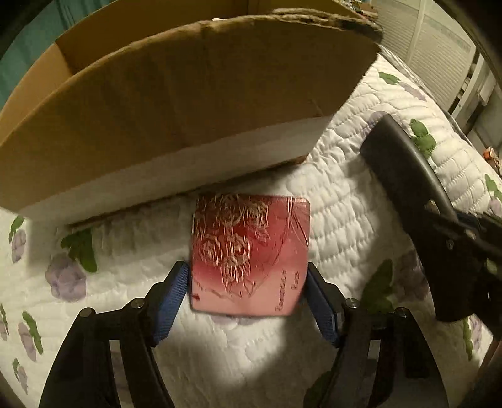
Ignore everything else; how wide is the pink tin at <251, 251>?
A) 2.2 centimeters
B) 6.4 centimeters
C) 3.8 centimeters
B
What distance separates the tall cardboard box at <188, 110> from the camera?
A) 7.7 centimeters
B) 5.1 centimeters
B
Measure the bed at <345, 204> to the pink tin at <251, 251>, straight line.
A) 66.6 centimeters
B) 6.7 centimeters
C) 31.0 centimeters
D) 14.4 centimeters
B
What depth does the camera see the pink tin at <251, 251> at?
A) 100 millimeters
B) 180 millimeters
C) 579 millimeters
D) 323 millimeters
A
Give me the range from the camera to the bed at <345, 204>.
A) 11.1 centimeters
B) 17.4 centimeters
A
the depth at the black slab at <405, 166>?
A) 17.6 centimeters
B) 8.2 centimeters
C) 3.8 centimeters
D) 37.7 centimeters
B
